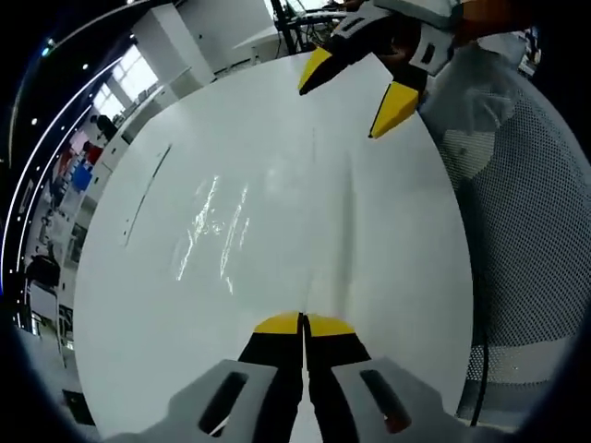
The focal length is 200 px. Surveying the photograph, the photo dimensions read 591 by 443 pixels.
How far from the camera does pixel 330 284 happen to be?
18.1cm

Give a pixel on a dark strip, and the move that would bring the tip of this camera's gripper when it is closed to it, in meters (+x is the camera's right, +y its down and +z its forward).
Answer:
(139, 207), offset (-0.381, -0.088, 0.226)

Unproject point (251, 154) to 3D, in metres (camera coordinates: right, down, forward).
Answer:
(-0.079, -0.110, 0.296)

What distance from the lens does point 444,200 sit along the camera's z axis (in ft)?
0.591

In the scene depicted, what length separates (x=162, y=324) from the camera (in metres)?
0.205

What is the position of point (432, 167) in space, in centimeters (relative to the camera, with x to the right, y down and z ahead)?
(16.8, -7.1, 20.2)

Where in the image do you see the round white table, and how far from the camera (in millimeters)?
(398, 268), 168 millimeters

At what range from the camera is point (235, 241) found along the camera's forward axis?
0.231 meters

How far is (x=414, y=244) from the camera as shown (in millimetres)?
173

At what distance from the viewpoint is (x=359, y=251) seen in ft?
0.612

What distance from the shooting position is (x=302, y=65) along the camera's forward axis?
45.1 cm

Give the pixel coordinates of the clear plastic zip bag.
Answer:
[214,235]

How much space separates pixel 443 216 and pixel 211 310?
0.286 meters

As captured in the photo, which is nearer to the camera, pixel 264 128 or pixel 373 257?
pixel 373 257

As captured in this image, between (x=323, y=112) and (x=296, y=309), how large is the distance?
306mm

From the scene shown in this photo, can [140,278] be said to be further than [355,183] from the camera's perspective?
Yes

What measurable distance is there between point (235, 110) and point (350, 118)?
289mm

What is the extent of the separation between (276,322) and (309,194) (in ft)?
0.538

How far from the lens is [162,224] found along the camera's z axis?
11.39 inches

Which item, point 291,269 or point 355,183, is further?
point 355,183
